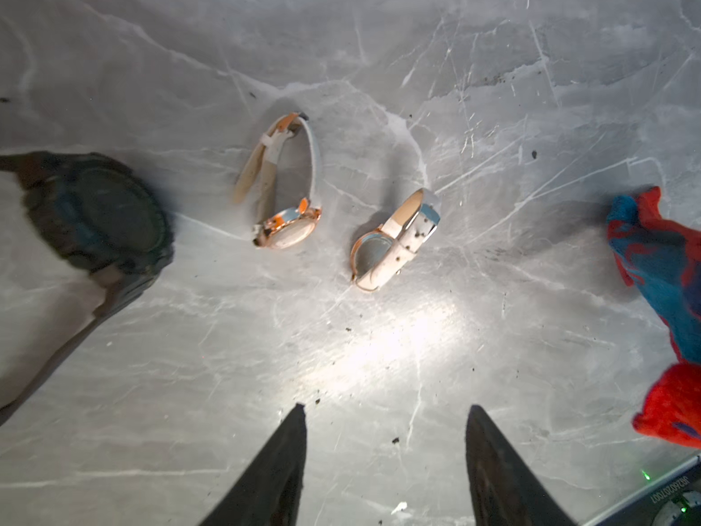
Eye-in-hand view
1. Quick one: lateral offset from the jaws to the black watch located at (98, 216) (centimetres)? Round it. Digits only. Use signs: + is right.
-11
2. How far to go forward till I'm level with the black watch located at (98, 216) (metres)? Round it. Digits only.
0.05
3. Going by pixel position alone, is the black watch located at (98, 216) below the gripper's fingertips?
no
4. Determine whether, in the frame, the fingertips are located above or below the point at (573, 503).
above
